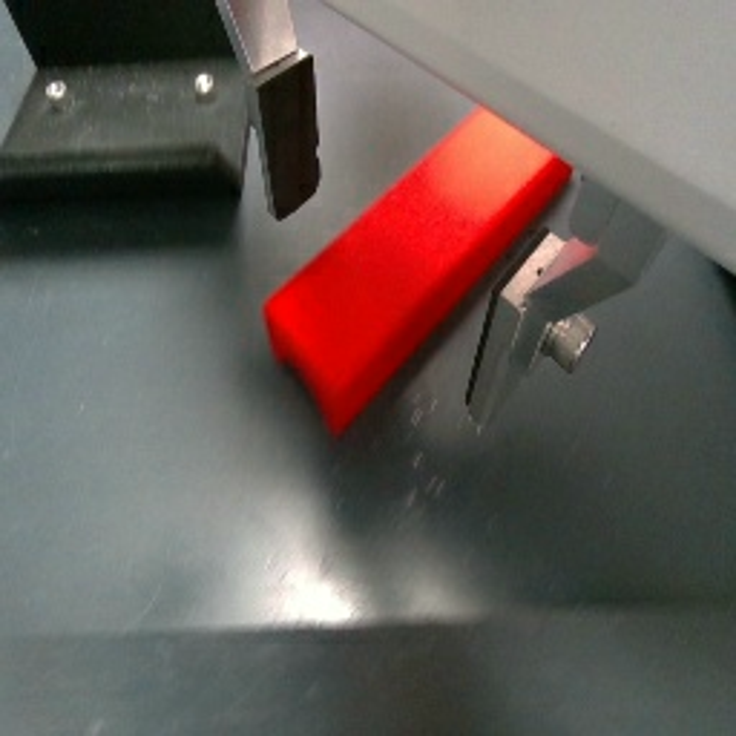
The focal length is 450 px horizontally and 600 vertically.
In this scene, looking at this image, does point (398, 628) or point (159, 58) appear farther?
point (159, 58)

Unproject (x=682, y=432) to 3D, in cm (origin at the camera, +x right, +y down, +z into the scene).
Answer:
(11.4, 1.7, 15.6)

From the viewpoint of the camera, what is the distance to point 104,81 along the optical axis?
23.6cm

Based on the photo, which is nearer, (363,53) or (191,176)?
(191,176)

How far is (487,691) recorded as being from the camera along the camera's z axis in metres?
0.10

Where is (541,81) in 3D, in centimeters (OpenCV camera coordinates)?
(2.8, -3.2, 6.7)

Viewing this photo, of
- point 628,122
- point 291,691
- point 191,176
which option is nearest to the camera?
point 628,122

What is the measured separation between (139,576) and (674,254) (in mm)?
226

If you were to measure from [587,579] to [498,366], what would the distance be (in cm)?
6.0

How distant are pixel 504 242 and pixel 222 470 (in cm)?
12.8

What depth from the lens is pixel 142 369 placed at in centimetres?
17.1

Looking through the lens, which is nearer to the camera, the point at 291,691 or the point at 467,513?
the point at 291,691

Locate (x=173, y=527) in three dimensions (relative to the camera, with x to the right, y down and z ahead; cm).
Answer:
(-6.1, 3.9, 14.6)

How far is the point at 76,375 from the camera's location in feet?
0.56

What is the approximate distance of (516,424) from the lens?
0.16 meters

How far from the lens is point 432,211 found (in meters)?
0.17

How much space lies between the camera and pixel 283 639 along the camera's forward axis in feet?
0.40

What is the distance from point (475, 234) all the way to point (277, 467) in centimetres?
9.6

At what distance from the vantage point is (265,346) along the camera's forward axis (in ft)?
0.57

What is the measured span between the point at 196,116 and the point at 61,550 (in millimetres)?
160

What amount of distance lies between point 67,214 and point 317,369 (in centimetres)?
14.8

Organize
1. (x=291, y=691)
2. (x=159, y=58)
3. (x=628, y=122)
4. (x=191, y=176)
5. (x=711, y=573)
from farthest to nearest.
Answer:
(x=159, y=58), (x=191, y=176), (x=711, y=573), (x=291, y=691), (x=628, y=122)

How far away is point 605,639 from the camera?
4.59 inches
